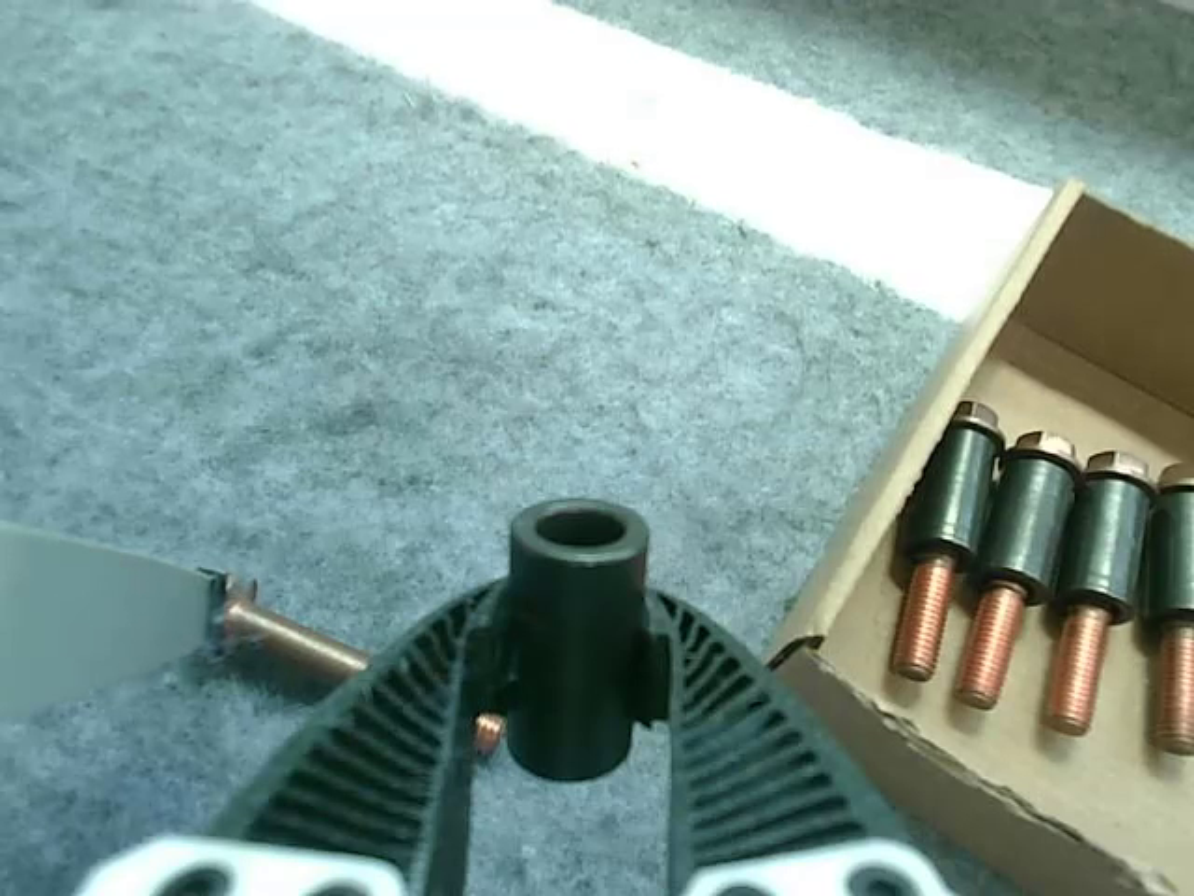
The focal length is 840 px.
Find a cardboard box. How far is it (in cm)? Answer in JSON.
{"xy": [1079, 346], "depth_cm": 25.5}
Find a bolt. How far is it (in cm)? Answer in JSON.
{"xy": [946, 508], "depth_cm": 20.9}
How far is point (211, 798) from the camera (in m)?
0.176
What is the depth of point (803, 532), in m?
0.220
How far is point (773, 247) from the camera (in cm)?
26.7
